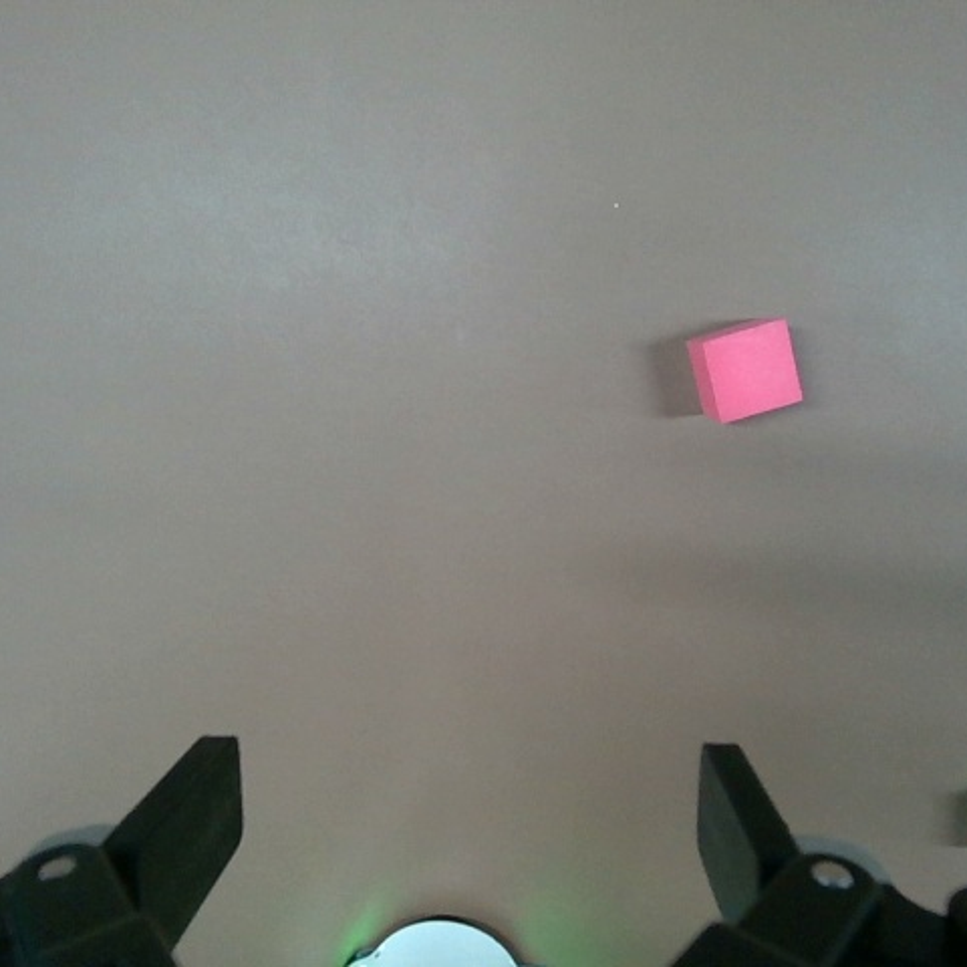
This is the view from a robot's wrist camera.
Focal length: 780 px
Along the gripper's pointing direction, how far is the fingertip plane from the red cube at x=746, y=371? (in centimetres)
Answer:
39.4 cm
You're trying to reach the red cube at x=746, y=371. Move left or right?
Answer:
right
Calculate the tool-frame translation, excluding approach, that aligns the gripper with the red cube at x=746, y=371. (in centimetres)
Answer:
16.8 cm right / 11.3 cm up
